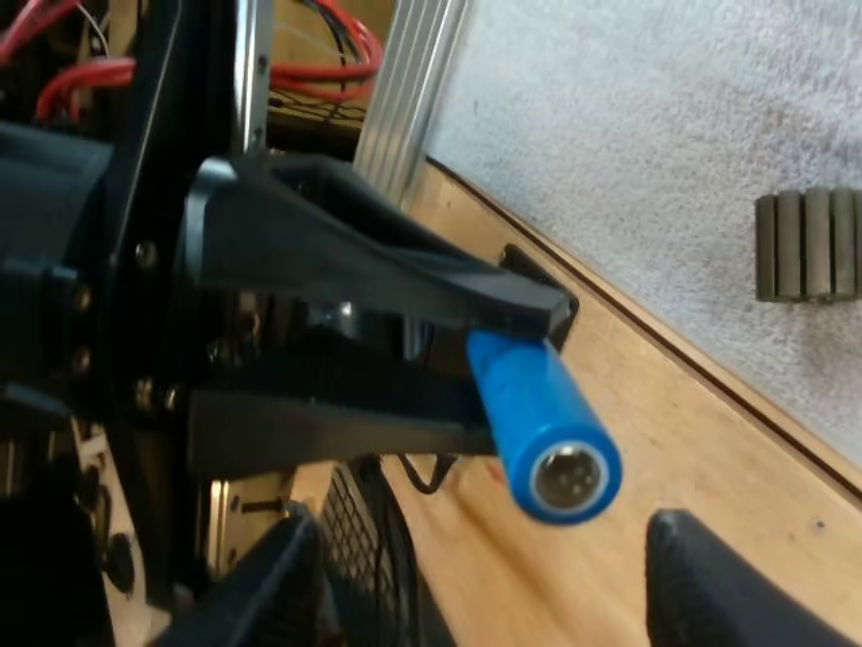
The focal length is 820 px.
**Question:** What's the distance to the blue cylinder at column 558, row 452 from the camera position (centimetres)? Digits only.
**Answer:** 12.9

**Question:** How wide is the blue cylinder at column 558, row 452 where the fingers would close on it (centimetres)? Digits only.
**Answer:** 1.7

